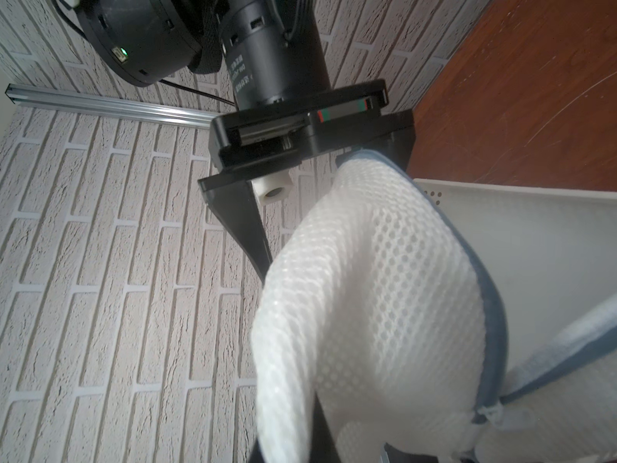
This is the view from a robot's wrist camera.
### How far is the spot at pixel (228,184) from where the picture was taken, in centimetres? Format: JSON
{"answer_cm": 14.1}

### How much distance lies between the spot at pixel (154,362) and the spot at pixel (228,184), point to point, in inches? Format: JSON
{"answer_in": 19.6}

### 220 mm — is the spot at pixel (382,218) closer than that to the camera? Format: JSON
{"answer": true}

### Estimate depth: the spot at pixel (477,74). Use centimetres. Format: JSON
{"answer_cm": 49.8}

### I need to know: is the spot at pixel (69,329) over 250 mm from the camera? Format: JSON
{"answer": true}

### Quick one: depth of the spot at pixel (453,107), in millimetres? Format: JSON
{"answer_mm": 547}

